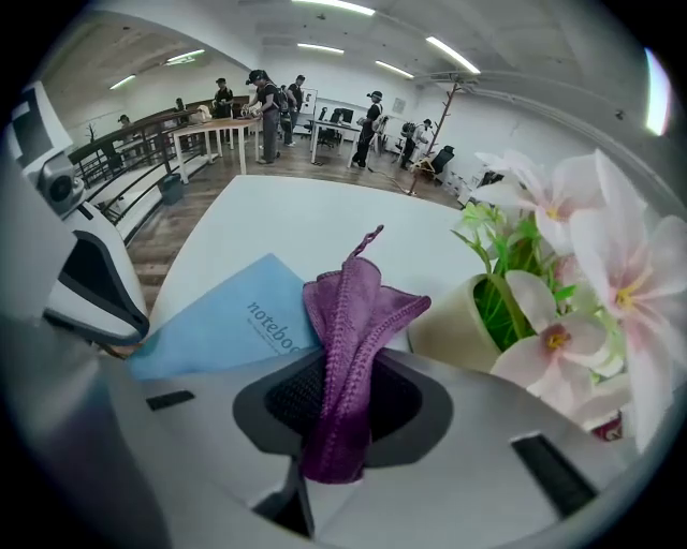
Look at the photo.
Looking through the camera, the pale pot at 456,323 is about 10.8cm away.
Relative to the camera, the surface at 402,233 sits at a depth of 28.3cm.
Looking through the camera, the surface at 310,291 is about 13.8cm away.
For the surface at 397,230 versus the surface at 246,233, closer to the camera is the surface at 246,233.
